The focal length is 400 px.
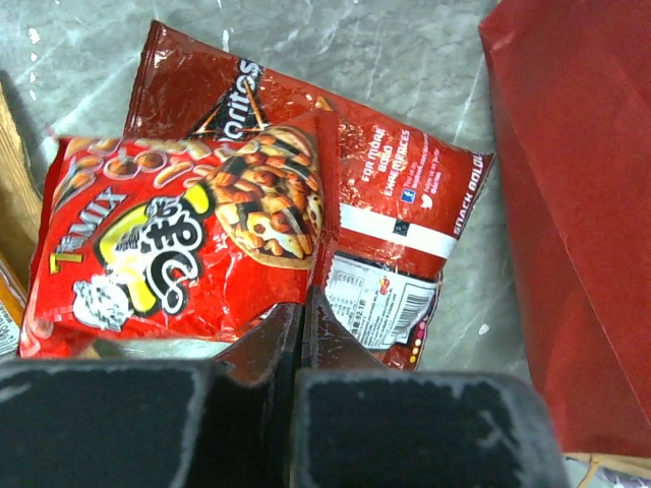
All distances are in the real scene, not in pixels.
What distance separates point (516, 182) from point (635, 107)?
0.09 meters

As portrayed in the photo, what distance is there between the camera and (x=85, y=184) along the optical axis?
15.4cm

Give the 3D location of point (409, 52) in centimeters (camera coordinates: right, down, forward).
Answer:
(5.7, -12.9, 26.3)

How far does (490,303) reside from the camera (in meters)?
0.33

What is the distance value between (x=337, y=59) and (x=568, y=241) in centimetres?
17.3

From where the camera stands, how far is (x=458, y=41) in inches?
10.59

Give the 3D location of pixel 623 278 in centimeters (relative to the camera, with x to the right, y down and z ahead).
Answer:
(13.0, 1.4, 17.1)

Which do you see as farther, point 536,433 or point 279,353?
point 279,353

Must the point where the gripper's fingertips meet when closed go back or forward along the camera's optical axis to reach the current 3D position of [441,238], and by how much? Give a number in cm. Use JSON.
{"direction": "forward", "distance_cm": 11.1}

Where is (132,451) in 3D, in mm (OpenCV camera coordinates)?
(-15, 16, 30)

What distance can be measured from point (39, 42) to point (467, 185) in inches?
10.39

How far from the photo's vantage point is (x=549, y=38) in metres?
0.22

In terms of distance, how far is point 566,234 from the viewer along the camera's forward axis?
0.20 meters

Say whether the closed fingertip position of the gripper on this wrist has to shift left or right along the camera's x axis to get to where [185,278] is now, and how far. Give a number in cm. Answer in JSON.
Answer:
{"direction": "left", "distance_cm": 4.7}

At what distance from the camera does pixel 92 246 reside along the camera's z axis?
14.1 cm

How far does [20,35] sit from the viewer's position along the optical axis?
21.1 cm

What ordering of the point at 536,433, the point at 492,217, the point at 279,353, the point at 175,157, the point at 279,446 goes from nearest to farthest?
the point at 536,433
the point at 279,446
the point at 279,353
the point at 175,157
the point at 492,217

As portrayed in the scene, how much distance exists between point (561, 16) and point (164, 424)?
26.5cm

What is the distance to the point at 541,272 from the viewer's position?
23.0 centimetres

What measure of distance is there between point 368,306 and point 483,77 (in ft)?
0.59

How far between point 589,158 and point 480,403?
0.20 m

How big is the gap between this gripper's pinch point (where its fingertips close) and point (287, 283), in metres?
0.03

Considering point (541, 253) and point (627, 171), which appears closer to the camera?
point (627, 171)

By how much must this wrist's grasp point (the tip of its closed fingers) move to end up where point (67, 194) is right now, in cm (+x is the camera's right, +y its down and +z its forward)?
(-10.1, -3.9, 0.5)

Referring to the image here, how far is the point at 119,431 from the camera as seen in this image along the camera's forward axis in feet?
0.10

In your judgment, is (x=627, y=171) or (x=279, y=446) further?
(x=627, y=171)

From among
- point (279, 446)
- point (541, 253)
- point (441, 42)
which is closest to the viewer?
point (279, 446)
